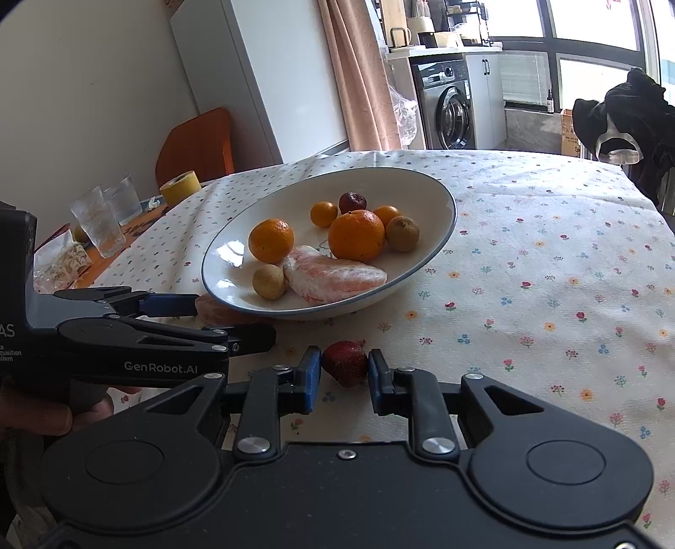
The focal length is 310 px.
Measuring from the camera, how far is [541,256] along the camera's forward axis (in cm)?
20.3

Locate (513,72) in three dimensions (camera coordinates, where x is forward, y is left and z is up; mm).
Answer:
(1917, -1384, 1708)

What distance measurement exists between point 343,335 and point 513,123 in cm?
275.7

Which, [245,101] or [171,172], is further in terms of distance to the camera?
[171,172]

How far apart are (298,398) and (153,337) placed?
84 millimetres

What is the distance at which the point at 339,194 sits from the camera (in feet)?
1.027

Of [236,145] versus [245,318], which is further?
[236,145]

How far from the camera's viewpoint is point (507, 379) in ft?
0.468

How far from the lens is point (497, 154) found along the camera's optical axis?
1.236ft

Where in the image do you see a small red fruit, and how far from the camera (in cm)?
(346, 362), 12.8 cm

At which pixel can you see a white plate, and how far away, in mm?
(439, 193), 238 mm

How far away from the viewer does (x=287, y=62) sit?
2.869 feet

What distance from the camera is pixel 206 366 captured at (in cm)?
12.9

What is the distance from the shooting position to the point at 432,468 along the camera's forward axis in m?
0.050

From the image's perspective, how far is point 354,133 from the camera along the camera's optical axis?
1150 mm

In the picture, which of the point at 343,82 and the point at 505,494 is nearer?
the point at 505,494

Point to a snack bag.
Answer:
(63,264)

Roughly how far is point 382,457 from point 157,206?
0.741m

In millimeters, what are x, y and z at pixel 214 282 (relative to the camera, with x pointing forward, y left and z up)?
(216, 96, -3)

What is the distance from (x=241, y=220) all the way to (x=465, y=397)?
26.6cm
